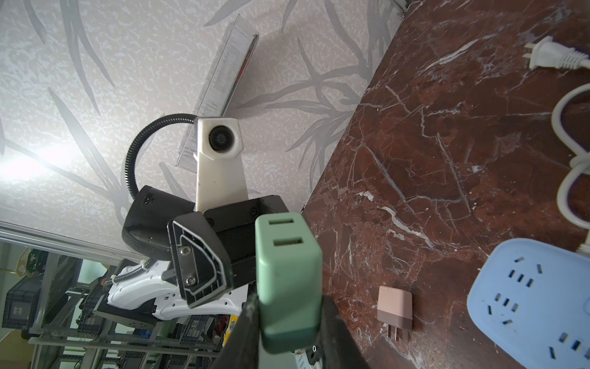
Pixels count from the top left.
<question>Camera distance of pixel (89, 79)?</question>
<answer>51 cm or so.</answer>
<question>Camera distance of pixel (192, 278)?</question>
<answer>15 cm or so.</answer>
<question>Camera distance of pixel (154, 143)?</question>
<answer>59 cm or so.</answer>
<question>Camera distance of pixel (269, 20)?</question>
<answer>56 cm or so.</answer>
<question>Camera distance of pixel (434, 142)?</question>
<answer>35 cm or so.</answer>
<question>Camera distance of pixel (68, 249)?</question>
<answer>61 cm or so.</answer>
